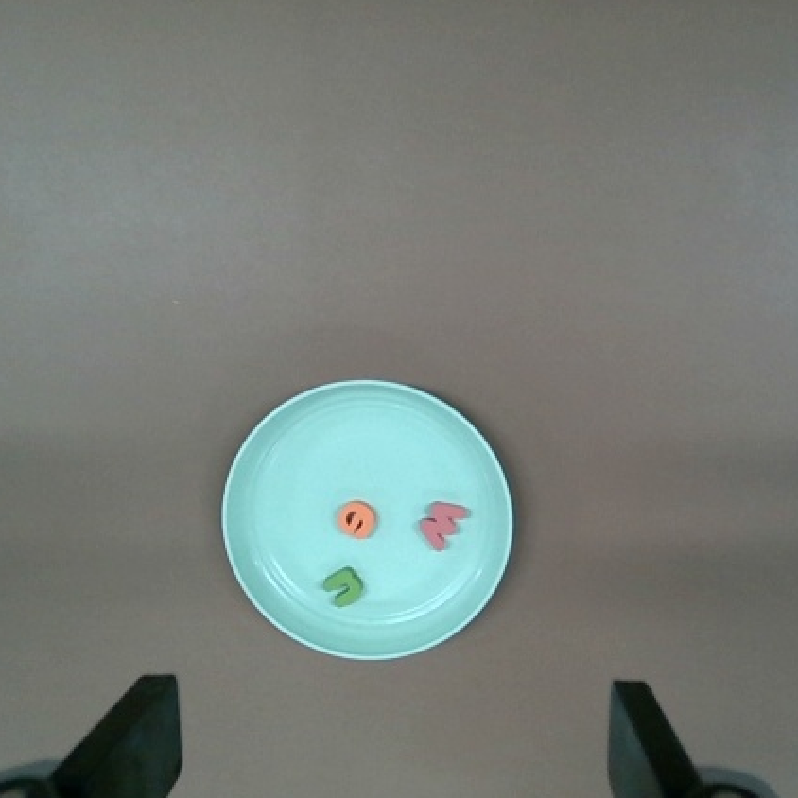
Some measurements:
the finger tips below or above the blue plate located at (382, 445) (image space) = below
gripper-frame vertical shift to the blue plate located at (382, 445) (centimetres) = up: 1.0
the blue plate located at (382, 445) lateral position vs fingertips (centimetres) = left: 3.1
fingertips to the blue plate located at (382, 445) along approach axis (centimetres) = 34.5
